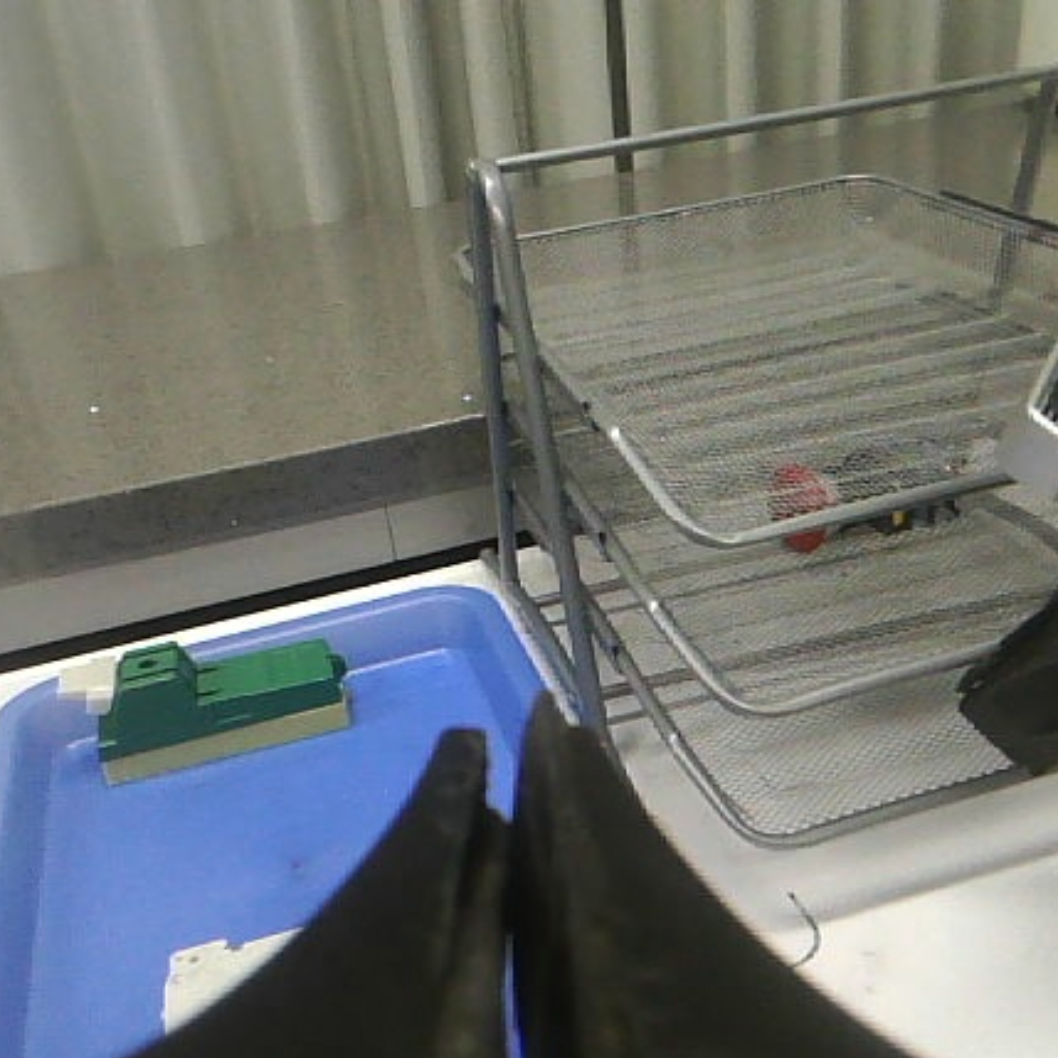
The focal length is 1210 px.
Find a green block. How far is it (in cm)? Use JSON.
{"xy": [183, 713], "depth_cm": 58.4}
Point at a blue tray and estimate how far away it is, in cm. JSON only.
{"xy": [90, 876], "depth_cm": 53.3}
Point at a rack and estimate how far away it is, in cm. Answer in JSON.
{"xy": [758, 393], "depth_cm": 53.7}
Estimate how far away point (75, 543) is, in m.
0.686
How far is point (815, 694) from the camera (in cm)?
42.1
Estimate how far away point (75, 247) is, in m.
1.245
